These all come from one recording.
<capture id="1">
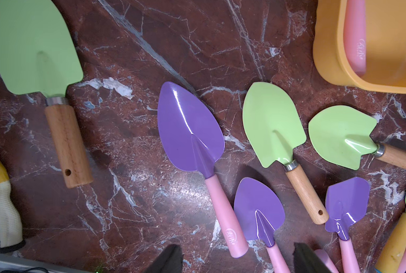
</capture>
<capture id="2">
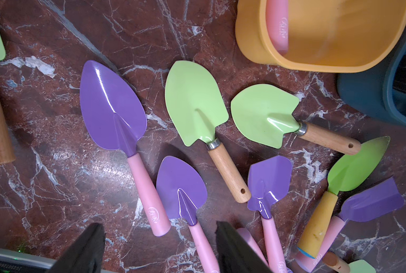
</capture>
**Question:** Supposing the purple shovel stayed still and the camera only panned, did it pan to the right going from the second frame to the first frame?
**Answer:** no

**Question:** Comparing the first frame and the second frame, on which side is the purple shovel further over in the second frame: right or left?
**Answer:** left

